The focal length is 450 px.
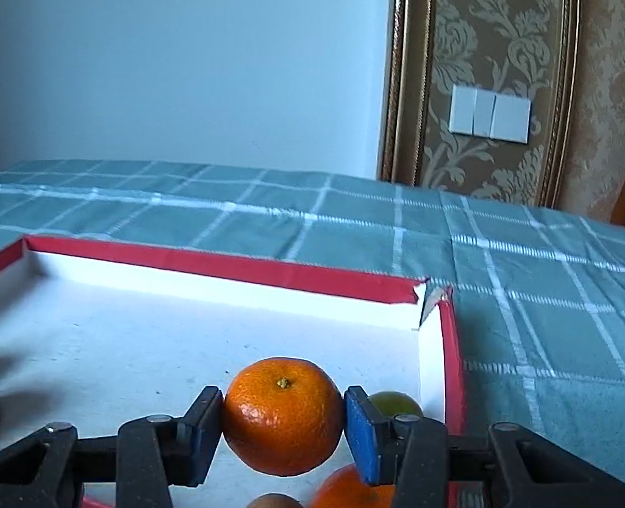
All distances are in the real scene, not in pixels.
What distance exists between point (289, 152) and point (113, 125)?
1.178 ft

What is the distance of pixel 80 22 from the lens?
0.734 m

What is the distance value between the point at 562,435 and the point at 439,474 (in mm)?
197

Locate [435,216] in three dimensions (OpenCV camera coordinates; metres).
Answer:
(0.142, -0.044, 0.515)

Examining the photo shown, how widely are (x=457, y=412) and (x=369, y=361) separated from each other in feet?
0.273

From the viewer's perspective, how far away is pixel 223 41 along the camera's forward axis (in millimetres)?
785

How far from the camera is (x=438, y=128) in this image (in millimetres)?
810

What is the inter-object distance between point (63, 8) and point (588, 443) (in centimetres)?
101.9

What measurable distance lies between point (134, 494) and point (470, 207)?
0.556 m

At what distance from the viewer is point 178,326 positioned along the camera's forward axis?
27.9 cm

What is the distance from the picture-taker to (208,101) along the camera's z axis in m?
0.830

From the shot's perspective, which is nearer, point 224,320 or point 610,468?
point 610,468

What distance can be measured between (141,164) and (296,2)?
16.66 inches

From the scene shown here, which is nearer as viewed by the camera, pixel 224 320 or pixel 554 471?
pixel 554 471

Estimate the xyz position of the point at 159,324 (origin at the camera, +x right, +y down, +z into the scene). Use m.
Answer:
(-0.099, 0.045, 0.281)

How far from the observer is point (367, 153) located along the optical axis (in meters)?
0.897

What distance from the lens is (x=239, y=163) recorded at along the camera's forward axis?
882 millimetres

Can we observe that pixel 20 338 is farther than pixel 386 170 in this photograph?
No

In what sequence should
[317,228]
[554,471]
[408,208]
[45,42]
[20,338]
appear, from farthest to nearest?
1. [45,42]
2. [408,208]
3. [317,228]
4. [20,338]
5. [554,471]

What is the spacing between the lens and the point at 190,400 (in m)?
0.224

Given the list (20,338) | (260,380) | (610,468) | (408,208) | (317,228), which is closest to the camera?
(260,380)

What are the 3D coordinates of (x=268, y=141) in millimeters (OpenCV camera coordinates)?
(-84, -220, 872)

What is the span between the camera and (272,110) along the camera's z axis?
0.847 meters
